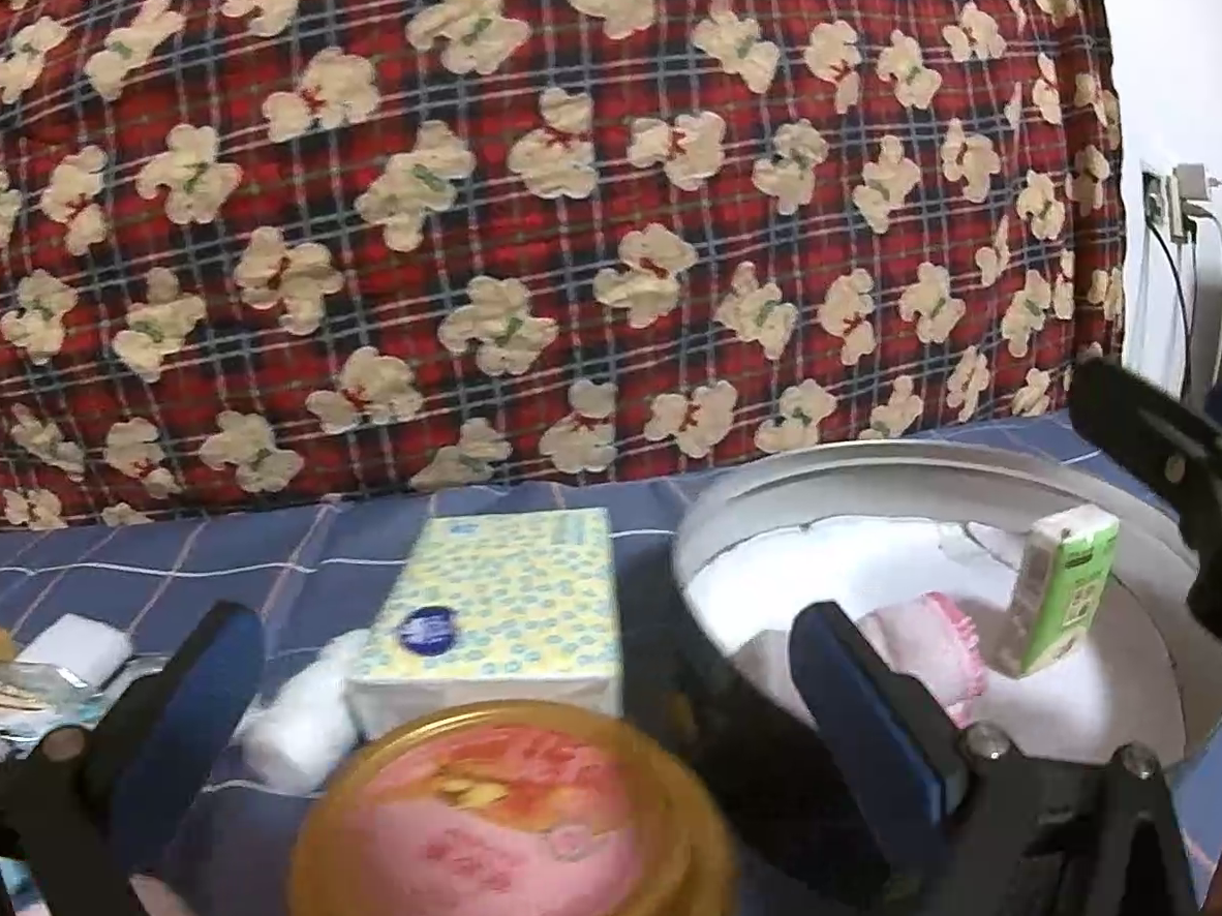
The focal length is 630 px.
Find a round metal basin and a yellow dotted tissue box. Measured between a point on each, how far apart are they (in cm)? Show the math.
Round metal basin: at (885, 469), depth ≈ 33.3 cm
Yellow dotted tissue box: at (502, 610), depth ≈ 22.9 cm
Difference in the image plane ≈ 22.7 cm
Depth difference = 33.3 - 22.9 = 10.4 cm
Total distance = sqrt(difference in the image plane^2 + depth difference^2) = sqrt(22.7^2 + 10.4^2) = 25.0 cm
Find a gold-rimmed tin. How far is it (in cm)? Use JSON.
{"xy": [513, 848], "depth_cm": 12.8}
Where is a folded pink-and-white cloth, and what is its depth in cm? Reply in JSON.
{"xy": [942, 651], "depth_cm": 17.4}
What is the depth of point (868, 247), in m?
0.46
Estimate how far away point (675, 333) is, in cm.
45.4
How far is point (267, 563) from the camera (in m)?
0.38
